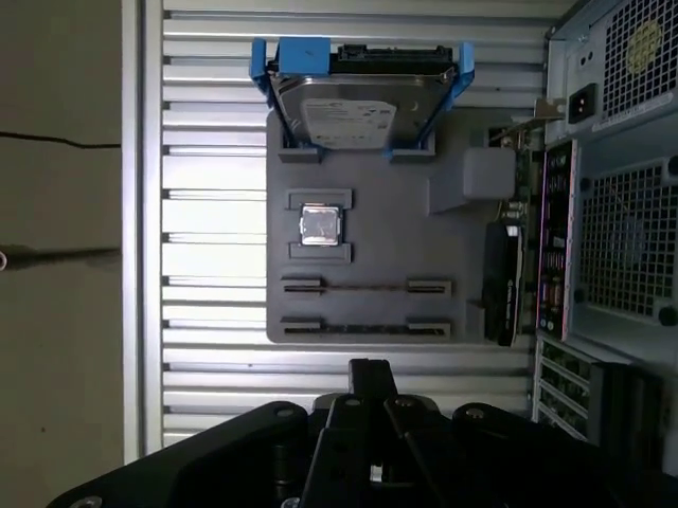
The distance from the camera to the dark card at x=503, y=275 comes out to 12 inches.
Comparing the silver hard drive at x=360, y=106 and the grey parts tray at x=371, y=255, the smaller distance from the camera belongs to the silver hard drive.
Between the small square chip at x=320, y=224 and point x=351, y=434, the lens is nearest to point x=351, y=434.
